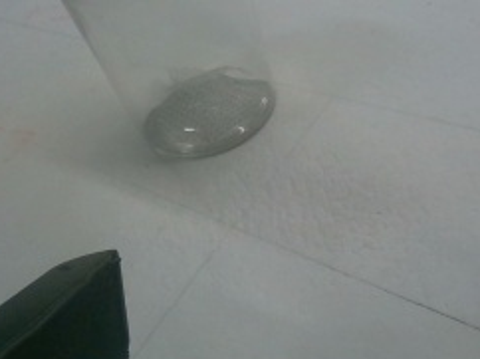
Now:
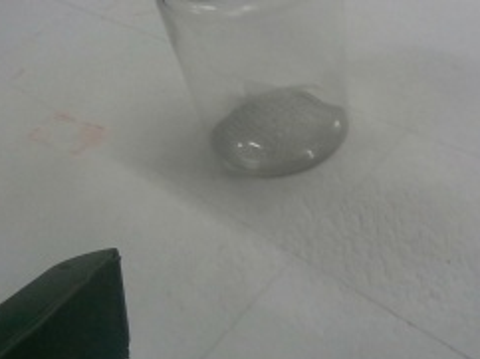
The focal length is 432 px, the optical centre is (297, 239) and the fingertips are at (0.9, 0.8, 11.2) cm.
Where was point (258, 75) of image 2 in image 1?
[182, 61]
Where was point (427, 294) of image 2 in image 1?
[360, 245]
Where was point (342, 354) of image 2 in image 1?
[283, 311]
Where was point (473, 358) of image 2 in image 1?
[405, 296]
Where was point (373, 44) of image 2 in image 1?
[294, 20]
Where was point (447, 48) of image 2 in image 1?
[364, 15]
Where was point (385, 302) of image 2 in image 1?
[321, 258]
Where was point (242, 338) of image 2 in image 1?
[187, 311]
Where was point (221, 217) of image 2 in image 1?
[158, 202]
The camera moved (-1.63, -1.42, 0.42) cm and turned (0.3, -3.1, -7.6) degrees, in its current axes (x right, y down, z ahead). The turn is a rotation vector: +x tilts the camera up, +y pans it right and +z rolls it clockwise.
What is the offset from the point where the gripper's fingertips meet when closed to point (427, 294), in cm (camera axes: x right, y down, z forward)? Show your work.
Match in image 1: (360, 245)
Lens distortion: small
With the camera's turn undone = (360, 245) rotated by (-0.3, 3.1, 7.6) degrees = (383, 257)
Shift in x = 383 - 427 = -44 px
Pixels from centre = 383 - 297 = 86 px
Depth = (focal length * move right - pixels from centre * move ahead) / shift = (432 * (-1.63) - 86 * 0.42) / (-44) = (-704.16 - 36.12) / (-44) = -740.28 / (-44) = 16.8 cm
Right of the camera = (x - centre x) * depth / focal length = (427 - 297) * 16.8 / 432 = 5.1 cm
Down from the camera = (y - centre y) * depth / focal length = (294 - 239) * 16.8 / 432 = 2.1 cm
From the fingertips = (right, down, depth) - fingertips = (5.1, 2.1, 16.8) - (0.9, 0.8, 11.2) = (4.2, 1.3, 5.6) cm
If I closed now, would that point be between the fingertips? no
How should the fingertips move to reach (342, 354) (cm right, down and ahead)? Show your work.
Match in image 1: (283, 311)
Lens distortion: small
With the camera's turn undone = (283, 311) rotated by (-0.3, 3.1, 7.6) degrees = (297, 312)
Shift in x = 297 - 342 = -45 px
Pixels from centre = 297 - 297 = 0 px
Depth = (focal length * move right - pixels from centre * move ahead) / shift = (432 * (-1.63) - 0 * 0.42) / (-45) = (-704.16 - 0) / (-45) = -704.16 / (-45) = 15.6 cm
Right of the camera = (x - centre x) * depth / focal length = (342 - 297) * 15.6 / 432 = 1.6 cm
Down from the camera = (y - centre y) * depth / focal length = (354 - 239) * 15.6 / 432 = 4.2 cm
From the fingertips = (right, down, depth) - fingertips = (1.6, 4.2, 15.6) - (0.9, 0.8, 11.2) = (0.7, 3.4, 4.4) cm
If I closed now, would that point be between the fingertips? no
